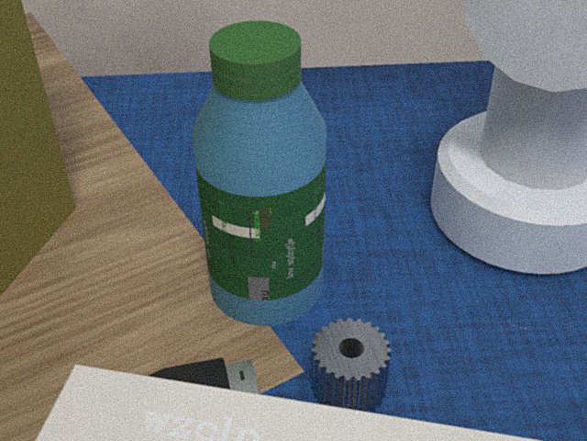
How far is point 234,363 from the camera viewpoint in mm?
270

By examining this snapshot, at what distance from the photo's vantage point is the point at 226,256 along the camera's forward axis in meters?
0.275

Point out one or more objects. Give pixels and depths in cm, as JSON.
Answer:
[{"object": "bottle", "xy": [260, 176], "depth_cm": 24.5}]

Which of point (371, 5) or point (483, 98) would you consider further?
point (371, 5)

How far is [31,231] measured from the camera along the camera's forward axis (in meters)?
0.320

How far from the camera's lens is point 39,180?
31.8 centimetres

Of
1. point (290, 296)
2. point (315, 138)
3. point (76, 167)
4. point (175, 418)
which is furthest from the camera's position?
point (76, 167)

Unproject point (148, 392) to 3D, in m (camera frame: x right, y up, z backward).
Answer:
(-0.040, -0.047, -0.201)

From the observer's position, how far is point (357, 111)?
0.412 metres

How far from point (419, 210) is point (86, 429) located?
0.201 metres

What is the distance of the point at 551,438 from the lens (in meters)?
0.255

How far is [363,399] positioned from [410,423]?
64 mm

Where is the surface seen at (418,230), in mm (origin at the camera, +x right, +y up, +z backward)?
(57, -4, -337)

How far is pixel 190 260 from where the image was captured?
12.71 inches

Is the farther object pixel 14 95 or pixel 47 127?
pixel 47 127

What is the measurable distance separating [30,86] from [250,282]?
12.1cm

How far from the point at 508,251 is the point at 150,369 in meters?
0.152

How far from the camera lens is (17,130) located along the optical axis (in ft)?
0.972
